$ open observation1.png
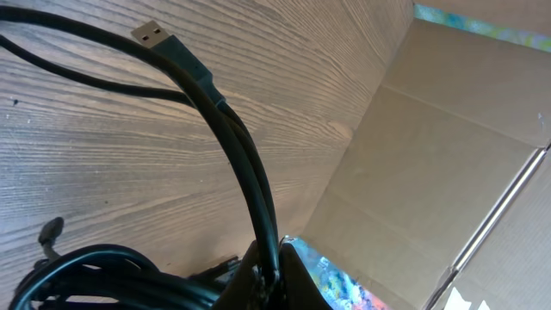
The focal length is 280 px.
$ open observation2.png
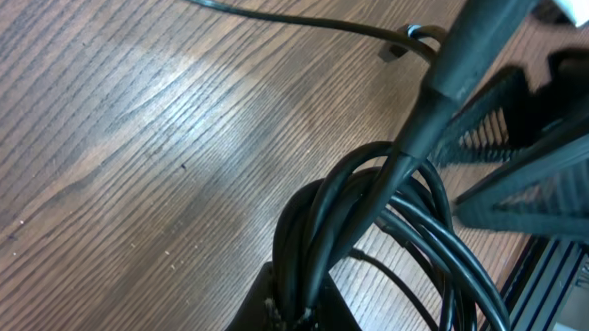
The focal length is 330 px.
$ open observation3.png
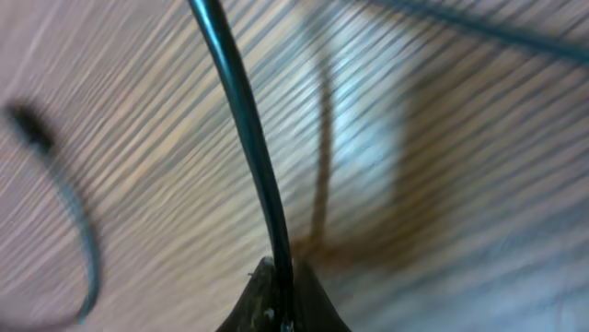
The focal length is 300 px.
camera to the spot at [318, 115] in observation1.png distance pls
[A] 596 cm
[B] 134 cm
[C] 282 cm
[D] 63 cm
D
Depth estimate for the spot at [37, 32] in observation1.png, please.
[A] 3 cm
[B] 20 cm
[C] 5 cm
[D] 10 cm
B
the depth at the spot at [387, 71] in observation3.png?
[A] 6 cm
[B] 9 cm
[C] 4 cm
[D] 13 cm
B
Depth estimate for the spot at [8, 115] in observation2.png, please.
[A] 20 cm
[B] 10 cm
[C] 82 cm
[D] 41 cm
A
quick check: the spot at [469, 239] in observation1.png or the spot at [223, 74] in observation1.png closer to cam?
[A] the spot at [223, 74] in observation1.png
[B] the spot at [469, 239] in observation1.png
A
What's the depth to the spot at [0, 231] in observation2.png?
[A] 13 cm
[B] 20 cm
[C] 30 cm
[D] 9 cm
B
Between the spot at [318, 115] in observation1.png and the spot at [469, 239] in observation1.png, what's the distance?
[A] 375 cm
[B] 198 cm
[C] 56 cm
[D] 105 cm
C
